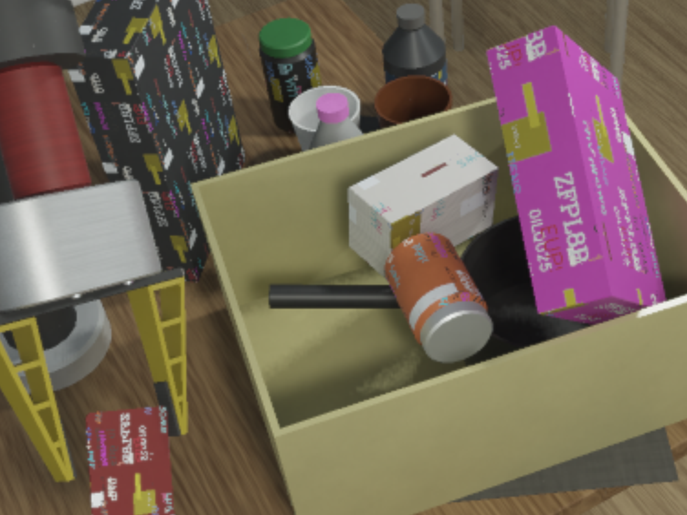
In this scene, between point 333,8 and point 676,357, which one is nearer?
point 676,357

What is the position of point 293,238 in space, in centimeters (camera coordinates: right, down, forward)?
(-4.9, -1.9, 111.7)

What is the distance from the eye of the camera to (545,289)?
2.741ft

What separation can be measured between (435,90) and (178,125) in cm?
28.1

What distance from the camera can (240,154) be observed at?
4.264 feet

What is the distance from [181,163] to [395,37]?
0.278 m

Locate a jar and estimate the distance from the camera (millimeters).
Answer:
(287, 64), 1264 millimeters

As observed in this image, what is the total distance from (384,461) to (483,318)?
140 mm

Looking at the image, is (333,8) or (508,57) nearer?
(508,57)

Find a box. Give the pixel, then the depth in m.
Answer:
(159,92), 1.062 m

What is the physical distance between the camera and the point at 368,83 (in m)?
1.394

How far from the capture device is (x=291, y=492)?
2.920 ft

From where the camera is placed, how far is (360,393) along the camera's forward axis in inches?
41.83

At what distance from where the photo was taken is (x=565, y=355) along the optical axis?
2.877 ft

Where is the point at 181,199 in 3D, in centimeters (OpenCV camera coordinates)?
(-15.9, -5.7, 113.2)

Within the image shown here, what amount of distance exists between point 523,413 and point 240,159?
525 millimetres

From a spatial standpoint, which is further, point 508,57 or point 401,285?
point 401,285

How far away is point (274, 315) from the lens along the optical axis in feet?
3.753

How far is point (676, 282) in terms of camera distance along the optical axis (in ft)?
3.354
